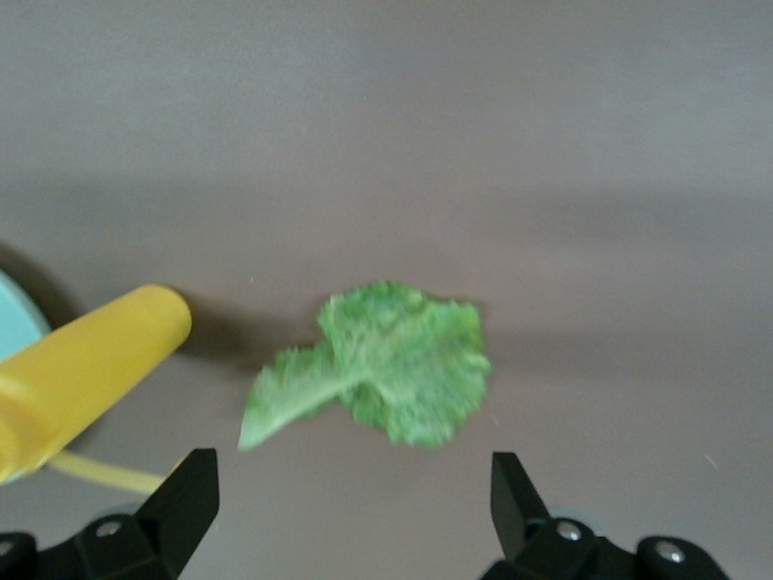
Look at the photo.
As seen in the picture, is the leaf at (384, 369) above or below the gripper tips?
Above
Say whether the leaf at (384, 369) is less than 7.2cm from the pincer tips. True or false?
False
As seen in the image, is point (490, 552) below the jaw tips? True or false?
True
